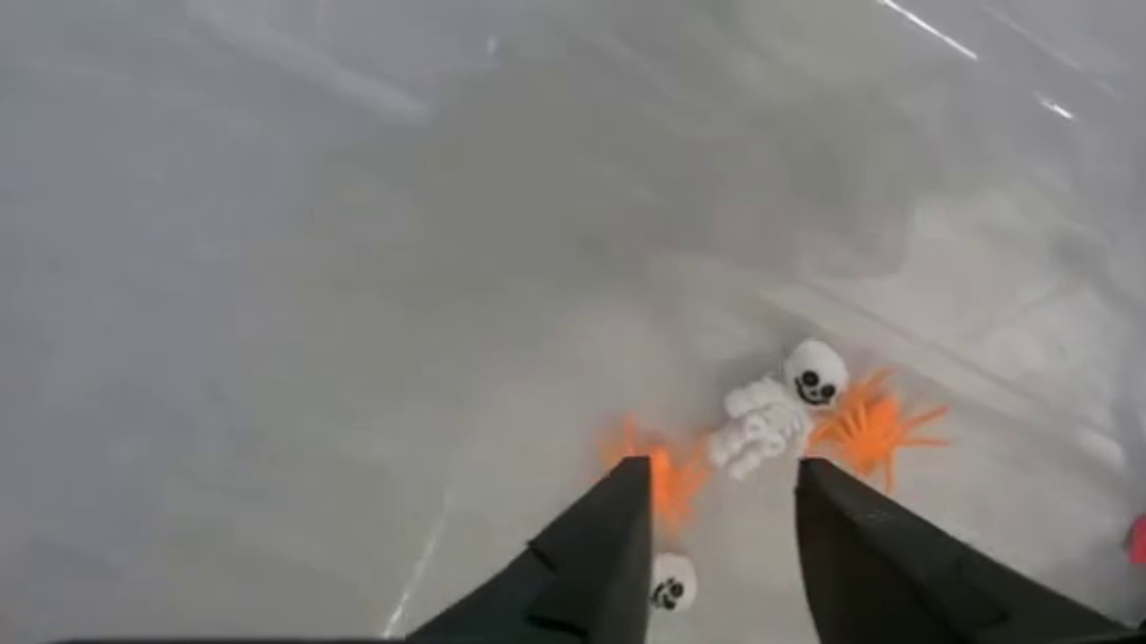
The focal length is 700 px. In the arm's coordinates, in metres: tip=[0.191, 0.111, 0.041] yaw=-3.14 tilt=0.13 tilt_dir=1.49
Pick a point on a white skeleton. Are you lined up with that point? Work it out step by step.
White skeleton: at (775, 406)
Going straight down, the gripper lands at: (726, 362)
Offset right in the picture ≈ 0.011 m
Offset up in the picture ≈ -0.011 m
Picture right, in the arm's axes = (cos(yaw), sin(yaw)) = (cos(-3.14), sin(-3.14)) = (-1.000, -0.002)
Picture up, in the arm's axes = (-sin(yaw), cos(yaw)) = (0.002, -1.000)
Move = offset right · picture right + offset up · picture up = 0.011 · (-1.000, -0.002) + (-0.011) · (0.002, -1.000) = (-0.011, 0.011) m
Target = tip + move = (0.191, 0.111) + (-0.011, 0.011) = (0.180, 0.122) m
Distance to move = √((-0.011)² + 0.011²) = 0.016 m
Lined up (within 0.02 m)? 0.016 < 0.02, so yes
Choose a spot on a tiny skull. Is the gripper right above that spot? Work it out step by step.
Tiny skull: at (673, 581)
Going straight down, the gripper lands at: (726, 362)
Offset right in the picture ≈ -0.012 m
Offset up in the picture ≈ -0.056 m
Picture right, in the arm's axes = (cos(yaw), sin(yaw)) = (cos(-3.14), sin(-3.14)) = (-1.000, -0.002)
Picture up, in the arm's axes = (-sin(yaw), cos(yaw)) = (0.002, -1.000)
Move = offset right · picture right + offset up · picture up = -0.012 · (-1.000, -0.002) + (-0.056) · (0.002, -1.000) = (0.012, 0.056) m
Target = tip + move = (0.191, 0.111) + (0.012, 0.056) = (0.203, 0.167) m
Distance to move = √(0.012² + 0.056²) = 0.057 m
Lined up (within 0.02 m)? 0.057 ≥ 0.02, so no
